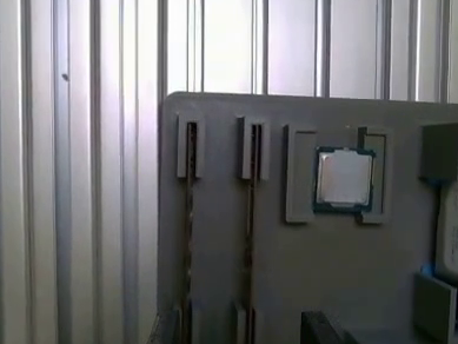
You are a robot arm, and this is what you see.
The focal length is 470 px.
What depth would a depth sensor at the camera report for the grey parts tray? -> 27.7 cm
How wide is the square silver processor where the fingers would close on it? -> 3.3 cm
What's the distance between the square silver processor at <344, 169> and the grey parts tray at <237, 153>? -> 6.3 cm
